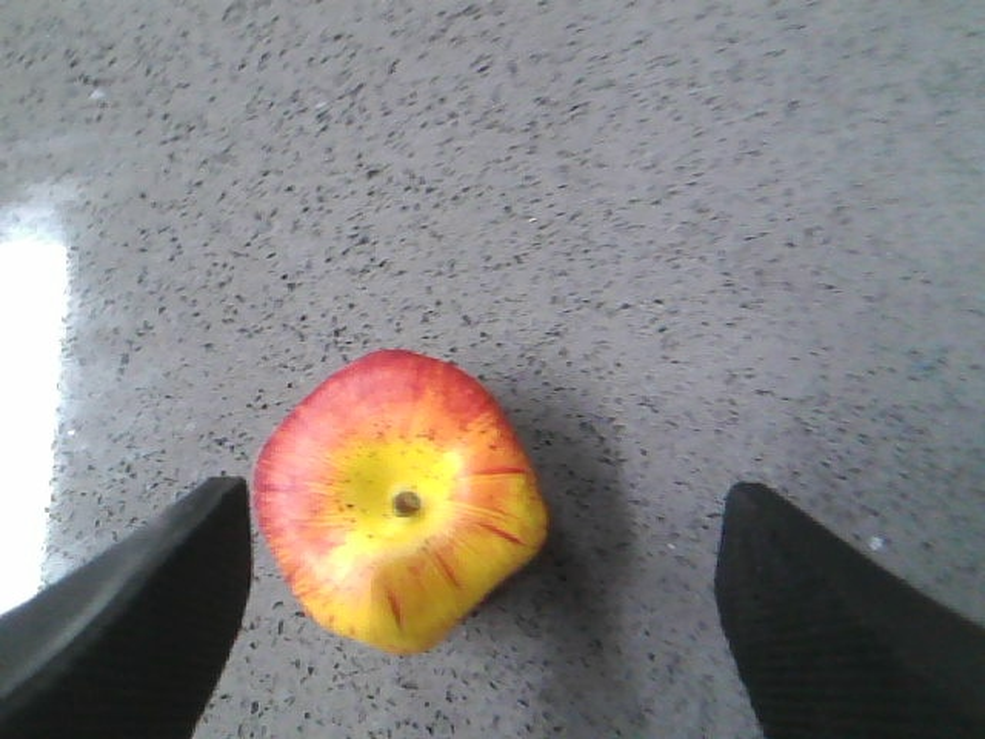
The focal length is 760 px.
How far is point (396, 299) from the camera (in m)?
0.247
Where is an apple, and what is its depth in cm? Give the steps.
Pixel: (397, 501)
Opposite edges: (293, 590), (497, 407)
Size in pixels = √((497 − 293)² + (590 − 407)²) = 274 px
Actual size ≈ 6.1 cm
Distance = focal length × actual size ÷ size in pixels = 760 × 6.1 ÷ 274 = 16.9 cm
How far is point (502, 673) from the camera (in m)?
0.227
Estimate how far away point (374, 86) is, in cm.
26.1
